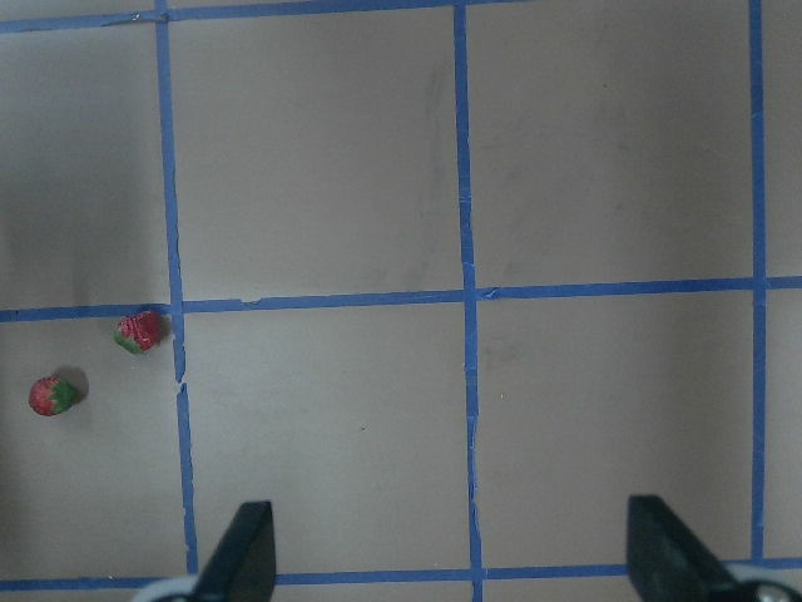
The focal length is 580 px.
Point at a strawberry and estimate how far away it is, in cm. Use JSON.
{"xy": [138, 332], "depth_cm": 45.8}
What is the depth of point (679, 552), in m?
0.118
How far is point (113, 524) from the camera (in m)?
0.496
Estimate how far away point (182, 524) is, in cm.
49.5
